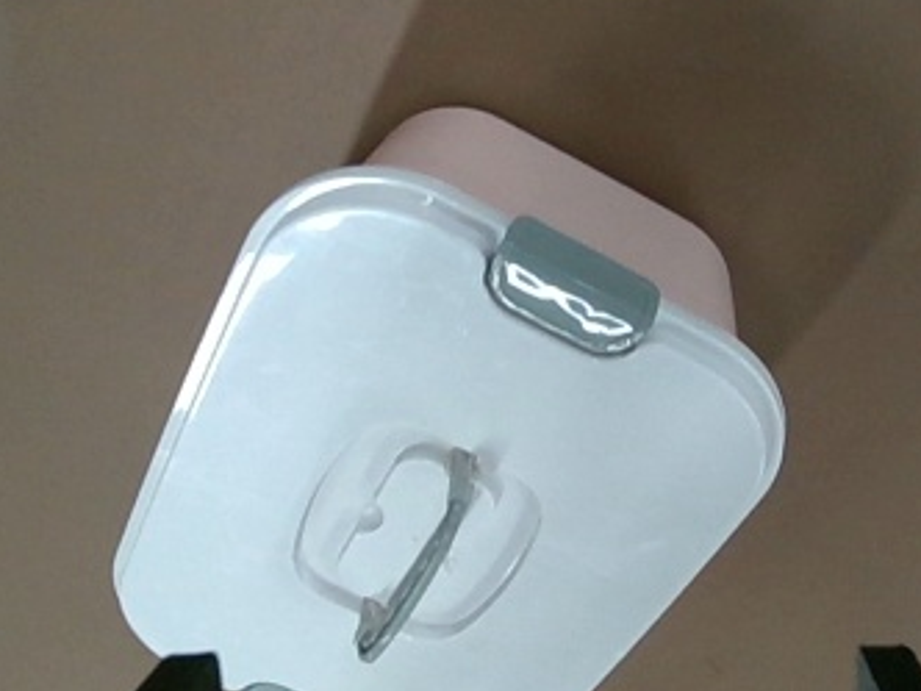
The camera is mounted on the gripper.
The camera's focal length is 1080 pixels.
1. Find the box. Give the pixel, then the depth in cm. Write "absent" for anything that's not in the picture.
(450, 495), 46 centimetres
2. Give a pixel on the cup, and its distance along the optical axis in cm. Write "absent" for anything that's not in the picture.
absent
